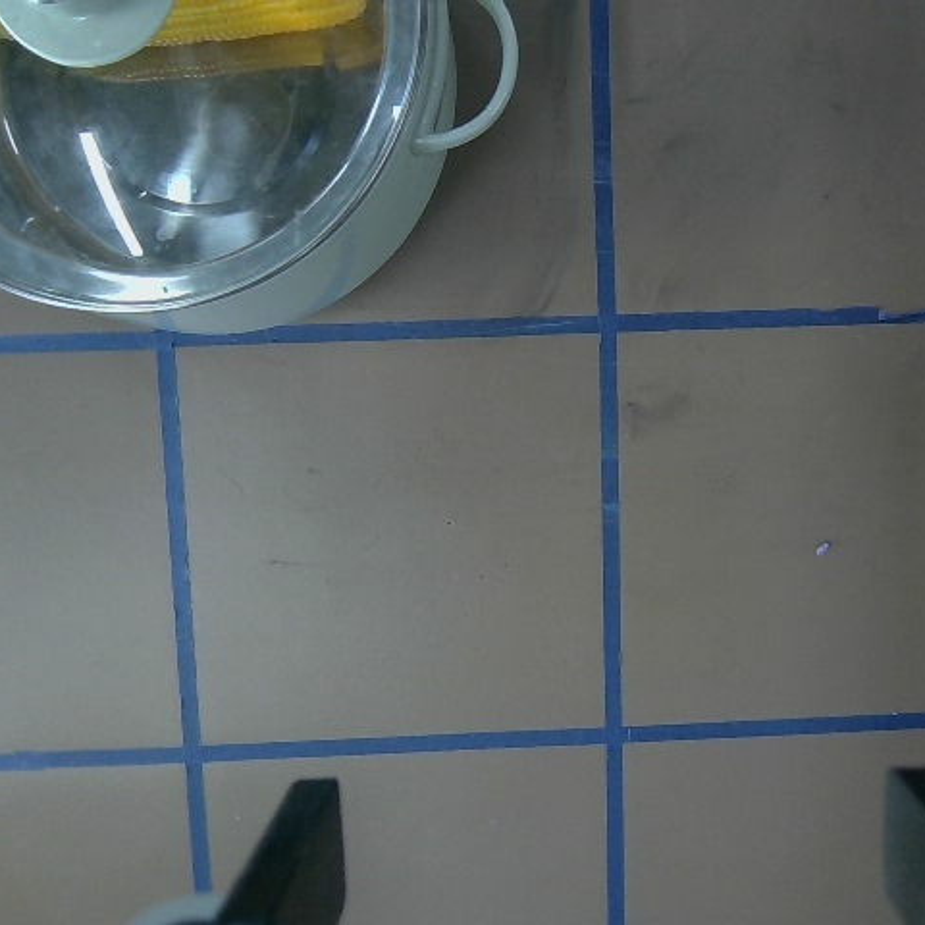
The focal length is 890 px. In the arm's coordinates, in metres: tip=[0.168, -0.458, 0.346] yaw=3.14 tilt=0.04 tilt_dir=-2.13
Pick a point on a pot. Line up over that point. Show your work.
Pot: pixel (199, 187)
Where the gripper would land: (550, 529)
Error right in the image ≈ -0.169 m
Error up in the image ≈ 0.179 m
Image right, in the arm's axes = (cos(yaw), sin(yaw)) = (cos(3.14), sin(3.14)) = (-1.000, 0.002)
Image up, in the arm's axes = (-sin(yaw), cos(yaw)) = (-0.002, -1.000)
Move = error right × image right + error up × image up = -0.169 × (-1.000, 0.002) + 0.179 × (-0.002, -1.000) = (0.169, -0.179) m
New position = tip + move = (0.168, -0.458) + (0.169, -0.179) = (0.337, -0.637) m
Distance to move = √(0.169² + (-0.179)²) = 0.246 m
Lined up already (within 0.02 m)? 0.246 ≥ 0.02, so no
